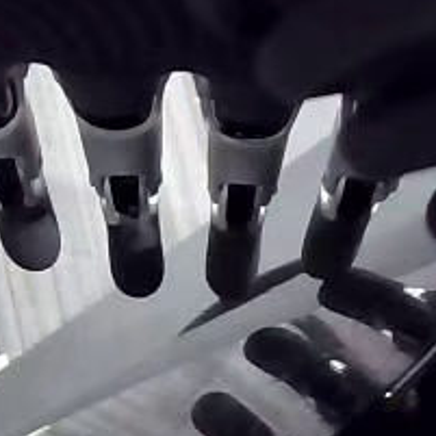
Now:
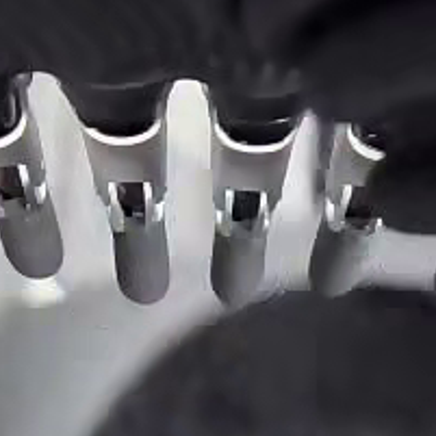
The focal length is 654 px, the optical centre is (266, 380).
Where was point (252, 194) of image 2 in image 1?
on the gripper
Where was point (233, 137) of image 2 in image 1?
on the gripper
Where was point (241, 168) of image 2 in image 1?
on the gripper
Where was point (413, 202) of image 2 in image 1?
on the gripper
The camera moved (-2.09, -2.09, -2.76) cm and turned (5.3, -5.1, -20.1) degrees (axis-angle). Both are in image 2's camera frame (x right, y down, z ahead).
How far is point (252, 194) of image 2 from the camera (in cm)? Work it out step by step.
In image 1: it moves with the camera, so can't triangulate
Depth ≈ 14.3 cm
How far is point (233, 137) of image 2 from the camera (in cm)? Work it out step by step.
In image 1: it moves with the camera, so can't triangulate
Depth ≈ 12.4 cm
